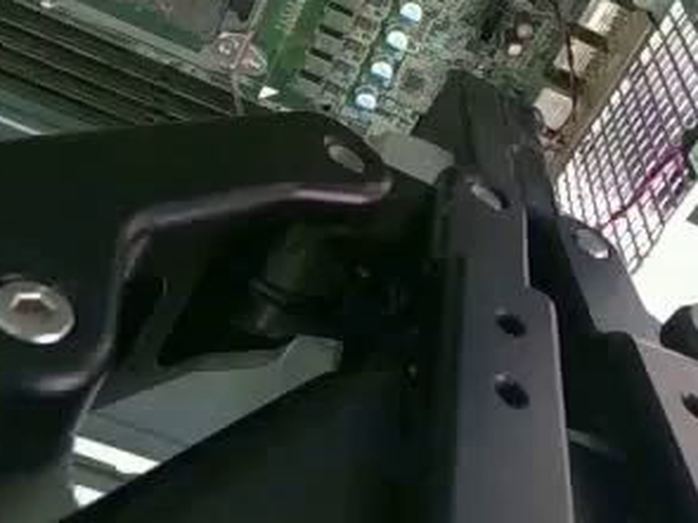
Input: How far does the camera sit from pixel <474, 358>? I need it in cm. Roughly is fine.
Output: 8 centimetres
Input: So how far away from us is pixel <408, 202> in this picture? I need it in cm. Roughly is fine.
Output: 12 centimetres
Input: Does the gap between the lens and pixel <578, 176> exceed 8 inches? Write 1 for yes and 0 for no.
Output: 1
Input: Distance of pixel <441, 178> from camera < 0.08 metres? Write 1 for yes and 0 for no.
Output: 0
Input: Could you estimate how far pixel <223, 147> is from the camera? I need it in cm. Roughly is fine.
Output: 10 centimetres
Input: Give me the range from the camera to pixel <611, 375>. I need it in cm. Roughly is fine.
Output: 10 centimetres
